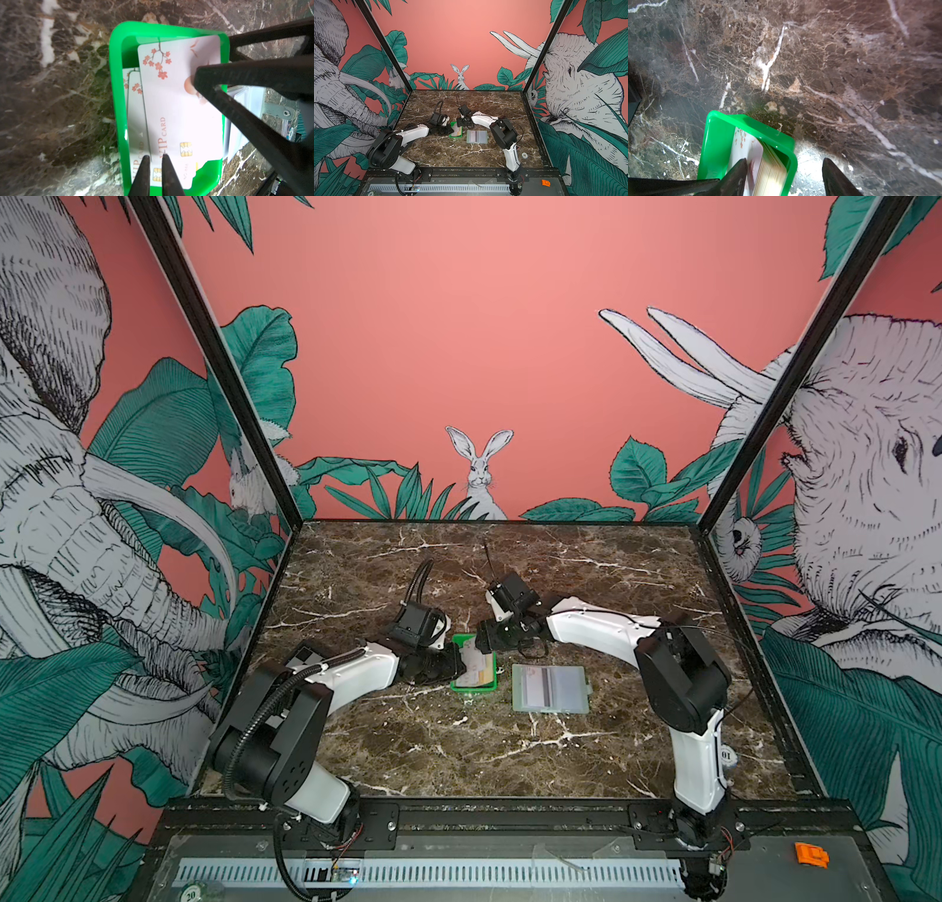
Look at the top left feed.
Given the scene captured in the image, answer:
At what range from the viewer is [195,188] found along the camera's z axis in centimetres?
12.9

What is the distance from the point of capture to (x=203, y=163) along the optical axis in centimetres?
10.5

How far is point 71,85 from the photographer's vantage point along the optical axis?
8.7cm

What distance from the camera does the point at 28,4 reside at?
6.7 centimetres

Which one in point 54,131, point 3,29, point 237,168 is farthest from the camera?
point 237,168

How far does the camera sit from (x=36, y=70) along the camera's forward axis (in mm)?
76

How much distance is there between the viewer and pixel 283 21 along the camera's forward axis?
27.4 centimetres

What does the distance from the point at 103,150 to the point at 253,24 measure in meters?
0.264

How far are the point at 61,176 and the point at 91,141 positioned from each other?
0.090 feet

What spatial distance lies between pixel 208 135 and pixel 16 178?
0.122m

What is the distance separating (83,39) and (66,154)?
0.074 m

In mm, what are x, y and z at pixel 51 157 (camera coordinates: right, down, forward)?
(-69, 35, 90)

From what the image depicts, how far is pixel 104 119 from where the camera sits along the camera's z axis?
105 mm

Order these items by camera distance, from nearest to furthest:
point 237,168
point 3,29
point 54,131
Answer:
point 3,29
point 54,131
point 237,168

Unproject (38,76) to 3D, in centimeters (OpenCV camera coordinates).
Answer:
(-6.9, -1.2, 7.7)

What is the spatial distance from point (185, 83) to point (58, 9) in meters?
0.089

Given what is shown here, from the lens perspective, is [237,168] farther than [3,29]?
Yes

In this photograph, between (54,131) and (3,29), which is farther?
(54,131)

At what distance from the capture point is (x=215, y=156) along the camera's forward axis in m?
0.106

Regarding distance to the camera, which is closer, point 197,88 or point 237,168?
point 197,88

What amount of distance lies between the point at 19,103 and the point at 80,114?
0.032 metres

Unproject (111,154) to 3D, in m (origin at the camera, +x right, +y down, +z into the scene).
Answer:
(-0.037, 0.042, 0.114)

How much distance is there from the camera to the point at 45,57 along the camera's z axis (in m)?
0.077
